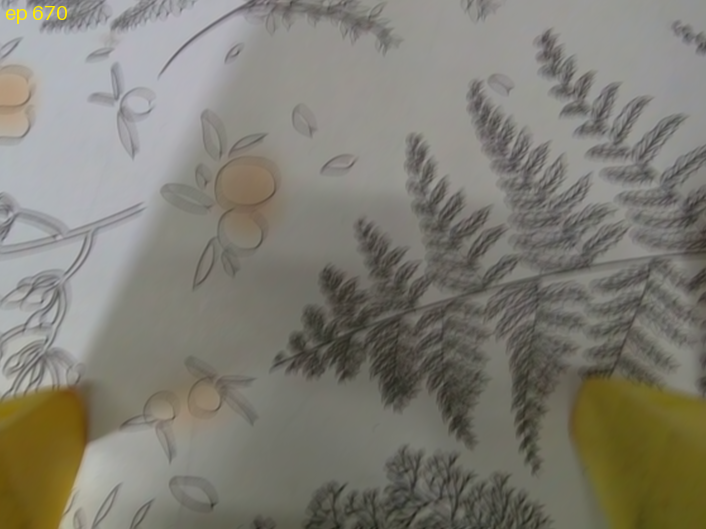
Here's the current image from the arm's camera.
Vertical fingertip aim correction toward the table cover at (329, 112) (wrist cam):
up
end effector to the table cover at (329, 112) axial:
0.036 m
